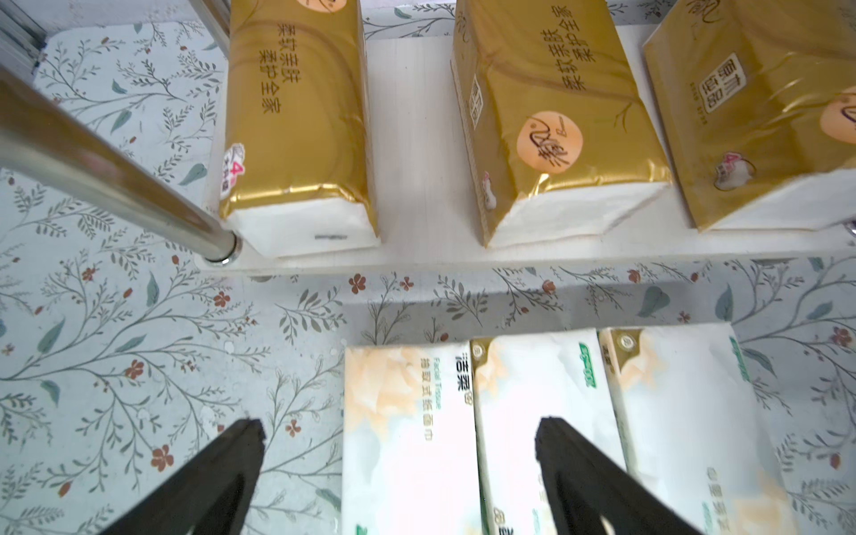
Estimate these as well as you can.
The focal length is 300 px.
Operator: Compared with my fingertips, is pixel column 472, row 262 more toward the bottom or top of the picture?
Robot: top
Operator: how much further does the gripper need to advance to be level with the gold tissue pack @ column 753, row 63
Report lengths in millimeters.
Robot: 134 millimeters
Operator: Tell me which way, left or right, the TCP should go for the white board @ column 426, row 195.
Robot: right
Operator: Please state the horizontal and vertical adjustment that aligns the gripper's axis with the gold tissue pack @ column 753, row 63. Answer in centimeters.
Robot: right: 19.4 centimeters, up: 10.6 centimeters
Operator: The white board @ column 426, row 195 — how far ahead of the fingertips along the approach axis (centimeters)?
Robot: 16.0 centimeters
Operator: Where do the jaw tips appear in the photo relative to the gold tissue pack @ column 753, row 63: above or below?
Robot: below
